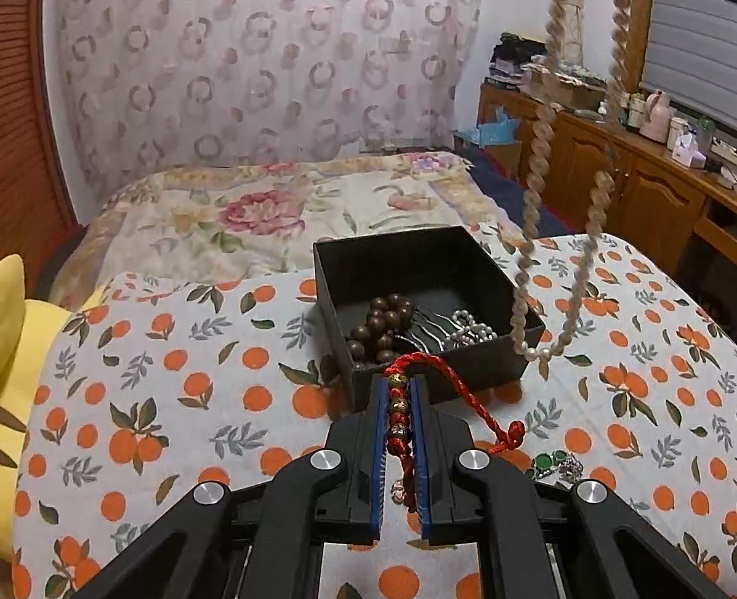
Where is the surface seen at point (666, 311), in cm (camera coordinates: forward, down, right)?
(32.1, 1.6, 32.4)

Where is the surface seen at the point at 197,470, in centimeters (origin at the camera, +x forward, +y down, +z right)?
(20.1, 10.5, -10.8)

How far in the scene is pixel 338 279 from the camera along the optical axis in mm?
305

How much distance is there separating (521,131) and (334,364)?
1949 mm

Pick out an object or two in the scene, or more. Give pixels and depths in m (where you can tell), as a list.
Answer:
- open black box (462, 360)
- pearl necklace (535, 180)
- red cord bracelet (401, 409)
- orange-print cloth (677, 378): 0.252 m
- bed (111, 354): 0.266 m
- floral quilt (289, 218): 1.027 m

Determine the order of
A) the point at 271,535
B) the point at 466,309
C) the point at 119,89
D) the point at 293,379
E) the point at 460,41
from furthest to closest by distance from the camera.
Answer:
the point at 460,41 > the point at 119,89 > the point at 466,309 > the point at 293,379 > the point at 271,535

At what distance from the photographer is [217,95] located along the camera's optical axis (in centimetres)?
164.0

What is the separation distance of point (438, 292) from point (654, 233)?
133.1 cm

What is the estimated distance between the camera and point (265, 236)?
0.95 m

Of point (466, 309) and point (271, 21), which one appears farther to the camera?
point (271, 21)

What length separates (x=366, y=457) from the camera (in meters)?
0.08

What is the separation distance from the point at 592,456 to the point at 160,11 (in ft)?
7.21

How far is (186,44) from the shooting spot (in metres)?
1.42

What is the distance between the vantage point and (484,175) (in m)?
1.29

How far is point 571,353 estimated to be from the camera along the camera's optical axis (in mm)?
280

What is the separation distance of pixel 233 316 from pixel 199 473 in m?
0.14

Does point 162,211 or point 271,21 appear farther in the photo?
point 271,21

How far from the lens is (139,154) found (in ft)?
5.49
